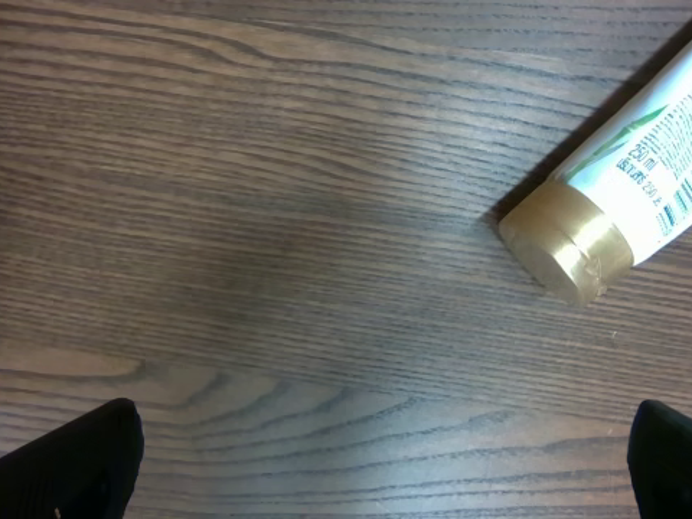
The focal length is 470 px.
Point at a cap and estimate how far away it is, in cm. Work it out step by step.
Position in the image: (564, 238)
Endpoints: (527, 197), (606, 287)
Apparent size = √((606 − 527)² + (287 − 197)²) = 120 px
Actual size ≈ 4.5 cm
Distance = focal length × actual size / apparent size = 470 × 4.5 / 120 = 17.6 cm
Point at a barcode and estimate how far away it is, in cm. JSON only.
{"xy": [675, 211], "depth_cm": 17.2}
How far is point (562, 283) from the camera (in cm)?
18.3
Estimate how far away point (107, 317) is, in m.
0.230
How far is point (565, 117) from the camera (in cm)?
20.8
